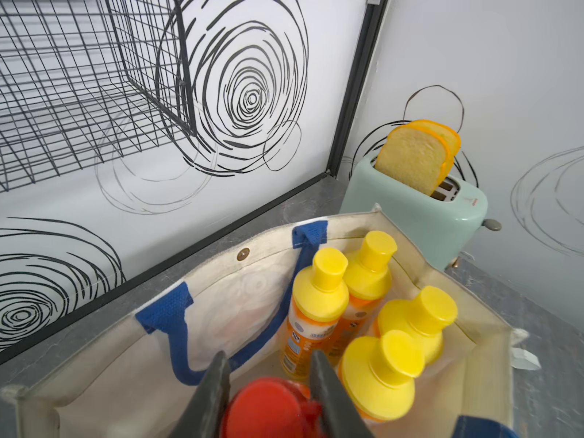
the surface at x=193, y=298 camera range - 190 millimetres
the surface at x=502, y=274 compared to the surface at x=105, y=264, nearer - The surface at x=105, y=264
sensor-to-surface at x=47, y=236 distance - 321 millimetres
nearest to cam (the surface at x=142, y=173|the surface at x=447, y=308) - The surface at x=447, y=308
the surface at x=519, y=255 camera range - 559 millimetres
